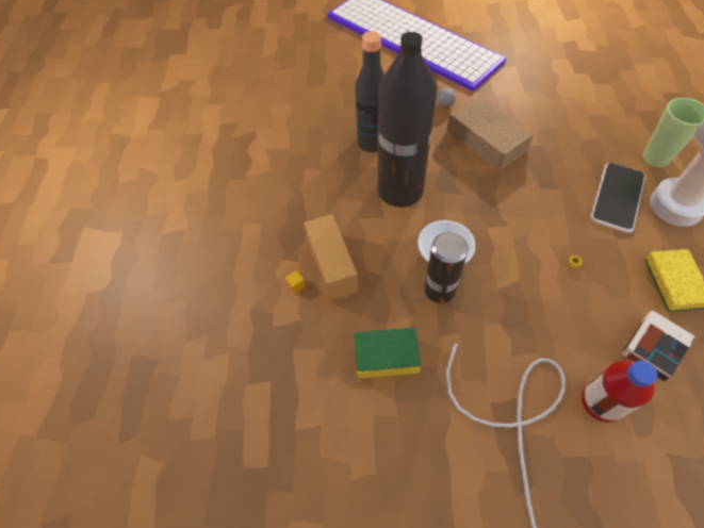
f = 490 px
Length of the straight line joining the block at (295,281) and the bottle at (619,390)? The distance is about 494 mm.
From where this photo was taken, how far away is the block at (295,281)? Roughly 804 mm.
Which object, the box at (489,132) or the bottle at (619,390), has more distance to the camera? The farther one is the box.
